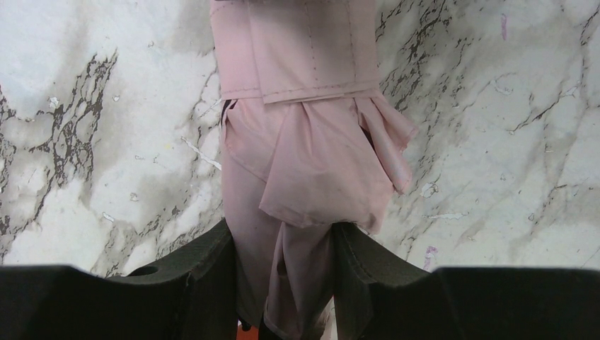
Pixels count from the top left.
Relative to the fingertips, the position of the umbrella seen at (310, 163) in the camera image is higher.
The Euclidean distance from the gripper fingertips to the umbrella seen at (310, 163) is 6.2 cm.
